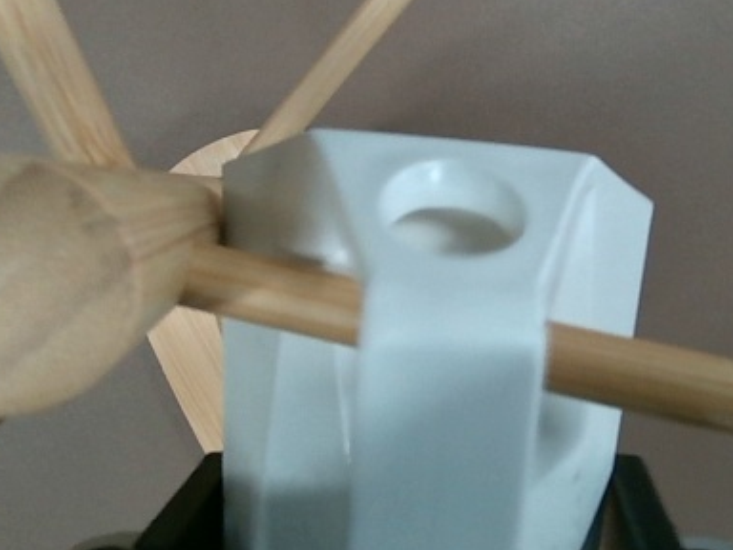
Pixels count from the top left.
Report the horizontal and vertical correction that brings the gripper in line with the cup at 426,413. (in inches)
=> 0 right, then 2 up
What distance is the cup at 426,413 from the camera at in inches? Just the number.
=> 4
